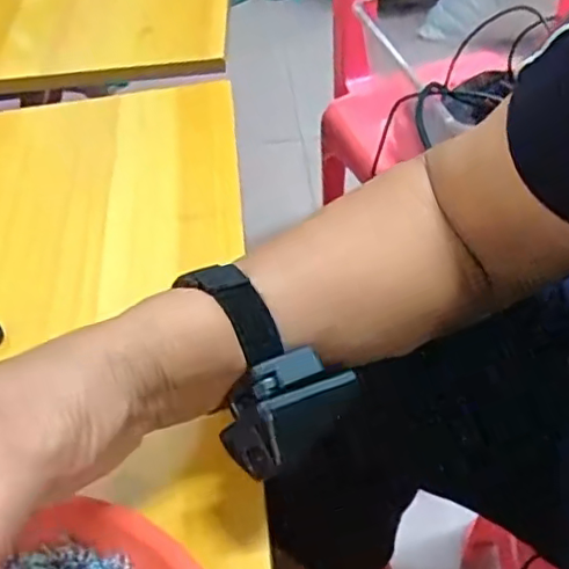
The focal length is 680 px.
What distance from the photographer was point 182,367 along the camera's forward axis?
0.278 metres

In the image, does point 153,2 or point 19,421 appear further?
point 153,2

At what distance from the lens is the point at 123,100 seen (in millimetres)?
567

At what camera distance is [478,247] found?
1.098 ft

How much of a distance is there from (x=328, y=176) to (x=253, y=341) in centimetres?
67.3

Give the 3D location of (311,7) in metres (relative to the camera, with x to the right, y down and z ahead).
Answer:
(0.070, -0.705, 1.791)

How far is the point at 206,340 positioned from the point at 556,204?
160 mm

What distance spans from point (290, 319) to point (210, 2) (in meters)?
0.801

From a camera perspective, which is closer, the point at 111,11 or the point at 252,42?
the point at 111,11

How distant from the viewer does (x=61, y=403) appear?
236 mm

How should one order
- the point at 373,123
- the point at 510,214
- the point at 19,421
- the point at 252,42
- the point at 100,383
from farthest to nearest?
the point at 252,42 > the point at 373,123 > the point at 510,214 > the point at 100,383 > the point at 19,421

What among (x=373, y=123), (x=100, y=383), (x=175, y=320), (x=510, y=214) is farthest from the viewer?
(x=373, y=123)

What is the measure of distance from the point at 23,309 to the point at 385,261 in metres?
0.285

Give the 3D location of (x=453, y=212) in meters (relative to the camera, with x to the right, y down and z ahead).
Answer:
(0.084, -0.035, 0.337)

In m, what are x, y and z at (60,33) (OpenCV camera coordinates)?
(-0.288, -0.323, 0.908)

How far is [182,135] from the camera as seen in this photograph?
588 mm

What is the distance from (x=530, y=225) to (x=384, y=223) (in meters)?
0.069

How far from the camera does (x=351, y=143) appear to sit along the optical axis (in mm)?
906

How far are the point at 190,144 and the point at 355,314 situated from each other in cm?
32.6

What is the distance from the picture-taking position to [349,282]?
1.048 ft

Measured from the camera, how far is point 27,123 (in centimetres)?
59.2

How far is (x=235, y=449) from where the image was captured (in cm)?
28.0

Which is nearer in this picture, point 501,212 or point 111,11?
point 501,212
